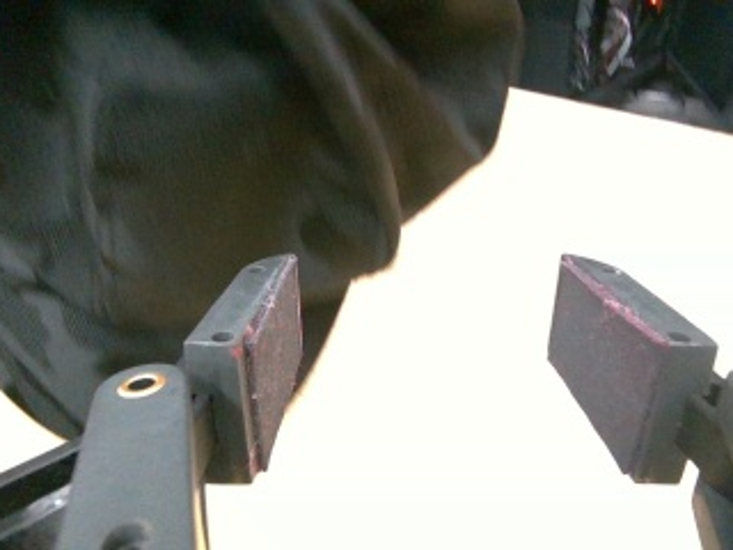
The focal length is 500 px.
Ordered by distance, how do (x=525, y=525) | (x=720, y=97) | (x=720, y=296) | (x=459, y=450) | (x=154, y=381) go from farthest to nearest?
(x=720, y=97)
(x=720, y=296)
(x=459, y=450)
(x=525, y=525)
(x=154, y=381)

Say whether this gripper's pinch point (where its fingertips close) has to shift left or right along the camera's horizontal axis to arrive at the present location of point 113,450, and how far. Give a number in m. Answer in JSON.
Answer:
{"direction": "left", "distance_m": 0.042}

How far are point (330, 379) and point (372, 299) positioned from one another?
0.217ft

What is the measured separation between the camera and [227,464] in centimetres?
7.6

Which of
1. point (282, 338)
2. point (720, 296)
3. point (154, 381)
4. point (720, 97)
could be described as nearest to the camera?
point (154, 381)

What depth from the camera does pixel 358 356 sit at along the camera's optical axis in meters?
0.30

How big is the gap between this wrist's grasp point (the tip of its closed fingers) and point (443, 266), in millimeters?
235

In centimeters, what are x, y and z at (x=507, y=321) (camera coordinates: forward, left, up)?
(29.9, -8.6, -2.8)

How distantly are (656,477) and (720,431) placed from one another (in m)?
0.02

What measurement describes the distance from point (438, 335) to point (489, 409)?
0.06m

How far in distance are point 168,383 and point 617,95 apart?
1525 mm

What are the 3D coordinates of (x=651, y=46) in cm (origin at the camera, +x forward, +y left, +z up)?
(130.9, -77.4, 61.8)

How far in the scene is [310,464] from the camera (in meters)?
0.25

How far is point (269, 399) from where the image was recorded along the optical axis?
8.4 cm

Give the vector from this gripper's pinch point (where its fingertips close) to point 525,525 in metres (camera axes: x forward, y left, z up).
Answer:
(0.102, -0.056, -0.103)

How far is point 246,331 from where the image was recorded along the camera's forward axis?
7.5 centimetres

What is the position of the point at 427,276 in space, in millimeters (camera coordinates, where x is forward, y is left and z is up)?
(340, -42, -1)

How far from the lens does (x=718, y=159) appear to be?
384 mm

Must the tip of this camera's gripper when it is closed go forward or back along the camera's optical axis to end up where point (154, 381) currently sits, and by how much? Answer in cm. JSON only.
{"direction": "back", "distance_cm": 4.3}

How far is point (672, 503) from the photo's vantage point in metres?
0.21

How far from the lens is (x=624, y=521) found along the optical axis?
8.18 inches

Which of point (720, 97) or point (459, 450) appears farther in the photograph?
point (720, 97)

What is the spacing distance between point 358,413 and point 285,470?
0.05 metres

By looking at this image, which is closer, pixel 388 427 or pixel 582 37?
pixel 388 427

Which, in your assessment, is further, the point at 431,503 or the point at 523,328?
the point at 523,328

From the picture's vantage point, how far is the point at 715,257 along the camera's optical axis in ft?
1.01

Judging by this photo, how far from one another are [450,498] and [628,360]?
17.6 centimetres
